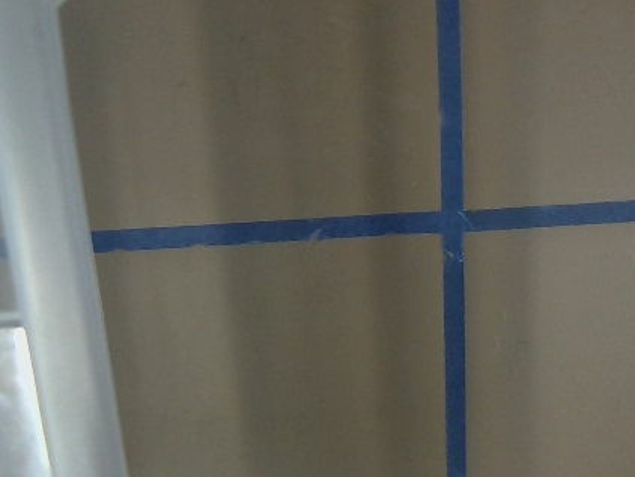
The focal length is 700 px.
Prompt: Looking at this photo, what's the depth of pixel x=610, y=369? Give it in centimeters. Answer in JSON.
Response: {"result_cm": 33.4}

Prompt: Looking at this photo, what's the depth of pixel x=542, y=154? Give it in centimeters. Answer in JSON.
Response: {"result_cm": 31.0}

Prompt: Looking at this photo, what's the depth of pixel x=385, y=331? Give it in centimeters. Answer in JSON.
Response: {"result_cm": 32.9}

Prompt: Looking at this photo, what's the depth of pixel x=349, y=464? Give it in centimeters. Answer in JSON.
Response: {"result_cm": 34.5}

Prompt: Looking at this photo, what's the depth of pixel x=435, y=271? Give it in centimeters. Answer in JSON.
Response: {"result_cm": 32.2}

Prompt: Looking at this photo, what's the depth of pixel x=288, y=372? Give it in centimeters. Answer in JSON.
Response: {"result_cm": 33.4}

